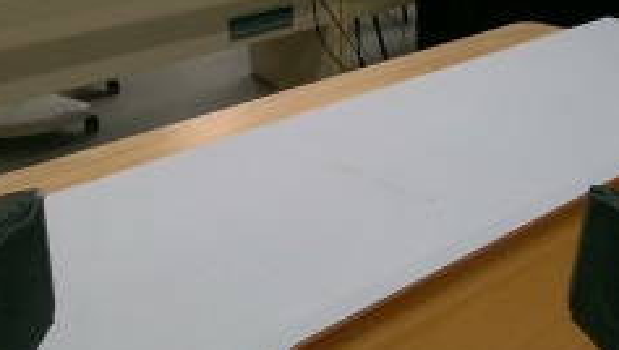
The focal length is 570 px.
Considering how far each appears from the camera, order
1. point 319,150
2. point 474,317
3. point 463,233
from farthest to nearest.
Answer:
point 319,150 > point 463,233 > point 474,317

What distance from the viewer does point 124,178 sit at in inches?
15.35

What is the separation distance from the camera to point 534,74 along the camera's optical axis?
1.763 ft

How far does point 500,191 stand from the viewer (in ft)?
1.202

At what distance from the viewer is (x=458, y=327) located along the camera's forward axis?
26.2 cm

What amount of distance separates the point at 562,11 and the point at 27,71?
3.960ft

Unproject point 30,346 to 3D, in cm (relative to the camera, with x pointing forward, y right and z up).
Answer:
(8.1, -4.2, -2.6)

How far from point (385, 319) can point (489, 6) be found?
4.331 feet

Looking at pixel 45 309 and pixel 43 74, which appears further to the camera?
pixel 43 74

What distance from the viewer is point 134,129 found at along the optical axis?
5.940 ft

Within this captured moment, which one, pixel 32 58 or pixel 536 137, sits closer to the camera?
pixel 536 137

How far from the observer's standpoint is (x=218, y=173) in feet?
1.295

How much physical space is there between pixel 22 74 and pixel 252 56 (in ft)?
3.383

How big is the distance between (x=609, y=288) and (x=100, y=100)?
2123 millimetres

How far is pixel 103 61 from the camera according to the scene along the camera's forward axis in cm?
135.4

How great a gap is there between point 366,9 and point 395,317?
158.1cm

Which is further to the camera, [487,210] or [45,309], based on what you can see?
[487,210]

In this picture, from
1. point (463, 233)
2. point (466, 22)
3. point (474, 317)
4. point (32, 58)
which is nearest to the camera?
point (474, 317)

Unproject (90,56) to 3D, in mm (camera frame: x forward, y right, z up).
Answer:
(1329, -536, 291)

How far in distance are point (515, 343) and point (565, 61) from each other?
0.386 meters

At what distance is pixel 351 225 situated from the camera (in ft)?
1.107

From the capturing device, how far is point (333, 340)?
24.7 centimetres

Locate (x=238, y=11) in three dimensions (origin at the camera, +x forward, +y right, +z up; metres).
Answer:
(1.508, -0.192, 0.439)
